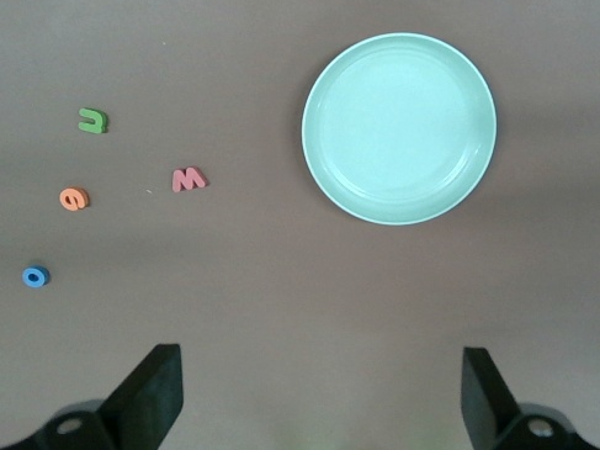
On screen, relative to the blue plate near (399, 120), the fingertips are lower.
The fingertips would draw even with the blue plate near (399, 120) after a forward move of 35 centimetres.
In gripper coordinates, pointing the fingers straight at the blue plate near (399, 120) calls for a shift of 6 centimetres to the right and 9 centimetres up.
